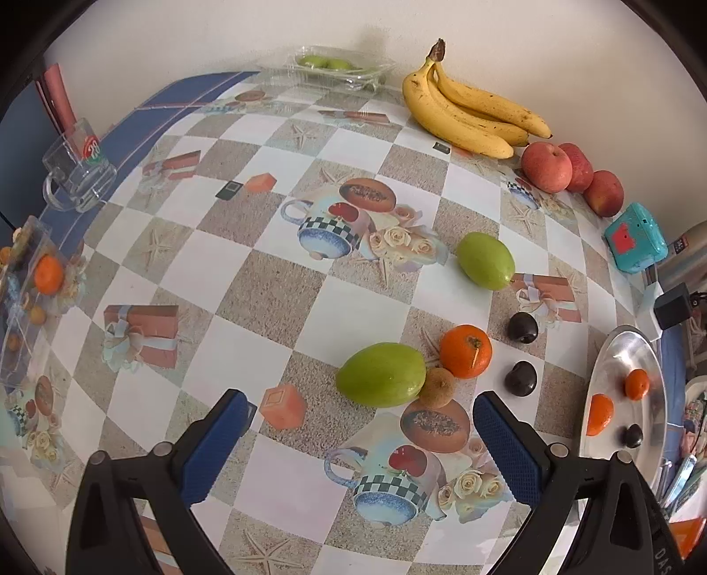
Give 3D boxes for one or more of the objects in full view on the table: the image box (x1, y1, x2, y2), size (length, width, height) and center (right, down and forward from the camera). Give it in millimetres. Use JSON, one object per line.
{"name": "green oval fruit", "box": [336, 342, 426, 407], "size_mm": [48, 34, 33], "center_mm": [15, 54, 157]}
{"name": "green oval fruit", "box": [456, 232, 515, 290], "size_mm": [47, 33, 34], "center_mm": [100, -19, 198]}

